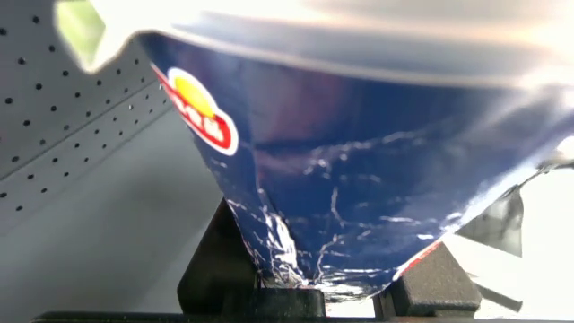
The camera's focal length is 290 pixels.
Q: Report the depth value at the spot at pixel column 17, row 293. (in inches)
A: 10 inches
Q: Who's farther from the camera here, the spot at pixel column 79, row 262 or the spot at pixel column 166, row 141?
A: the spot at pixel column 166, row 141
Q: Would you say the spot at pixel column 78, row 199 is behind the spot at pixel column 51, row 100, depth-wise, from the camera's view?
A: yep
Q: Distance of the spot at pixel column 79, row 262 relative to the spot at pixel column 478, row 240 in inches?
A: 23 inches
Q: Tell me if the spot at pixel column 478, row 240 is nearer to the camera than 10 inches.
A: nope
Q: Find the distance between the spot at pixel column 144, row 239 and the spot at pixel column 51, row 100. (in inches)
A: 6 inches
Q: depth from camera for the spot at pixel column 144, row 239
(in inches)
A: 12 inches
